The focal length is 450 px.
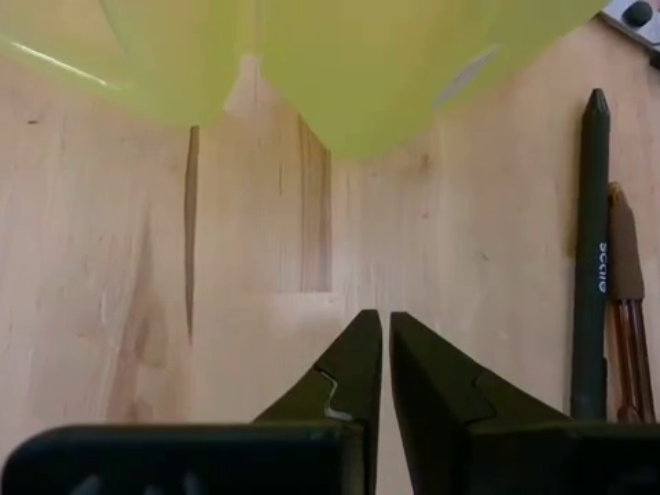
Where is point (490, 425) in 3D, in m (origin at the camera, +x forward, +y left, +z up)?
(0.055, -0.020, -0.022)

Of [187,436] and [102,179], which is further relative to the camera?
[102,179]

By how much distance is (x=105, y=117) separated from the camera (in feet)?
0.463

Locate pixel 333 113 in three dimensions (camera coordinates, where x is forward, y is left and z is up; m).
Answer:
(0.154, -0.001, 0.046)

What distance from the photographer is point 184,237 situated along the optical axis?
140 mm

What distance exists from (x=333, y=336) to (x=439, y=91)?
9.7 centimetres

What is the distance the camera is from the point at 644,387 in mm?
156

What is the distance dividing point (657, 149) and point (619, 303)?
0.071 metres

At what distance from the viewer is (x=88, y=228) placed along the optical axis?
135 mm

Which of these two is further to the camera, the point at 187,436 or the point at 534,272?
the point at 534,272

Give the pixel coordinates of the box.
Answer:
(355, 69)

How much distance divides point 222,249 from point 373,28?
9.4 cm

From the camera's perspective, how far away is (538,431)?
0.039 meters

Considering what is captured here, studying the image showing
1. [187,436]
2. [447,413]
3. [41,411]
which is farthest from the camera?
[41,411]

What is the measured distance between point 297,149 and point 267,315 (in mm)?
56

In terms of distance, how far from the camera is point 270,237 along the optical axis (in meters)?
0.145

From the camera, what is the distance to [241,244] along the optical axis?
143 mm

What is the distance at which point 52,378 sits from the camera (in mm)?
127
